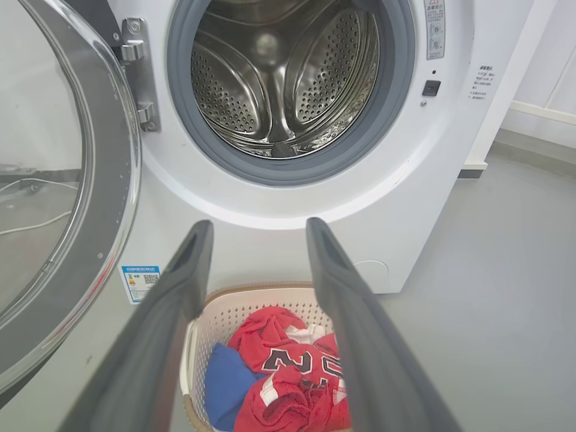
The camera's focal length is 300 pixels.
Order the white laundry basket at (223, 299) and the point at (258, 383) by distance to the camera: which is closest?
1. the white laundry basket at (223, 299)
2. the point at (258, 383)
Answer: 2
Order the white washing machine at (418, 198) and the point at (6, 262) by distance to the camera: which is closest?
1. the point at (6, 262)
2. the white washing machine at (418, 198)
Answer: 1
Order the point at (485, 336) and the point at (398, 33) by distance to the camera: which is closest?
1. the point at (485, 336)
2. the point at (398, 33)
Answer: 2
Order the point at (543, 272) and the point at (150, 114) by distance to the camera: which is closest?
1. the point at (543, 272)
2. the point at (150, 114)
Answer: 2
What is the distance between the camera and the point at (269, 339)?
1. 50.5 cm
2. 28.2 cm
Answer: 1
Distance between the white washing machine at (418, 198) and the white laundry basket at (223, 299) please
1. 75.4 cm
2. 38.7 cm
3. 146.9 cm
4. 19.9 cm
Answer: 2
Taking depth into account, what's the distance between the point at (543, 272) and the point at (258, 383)?
1. 50.7 cm
2. 87.3 cm
Answer: 2
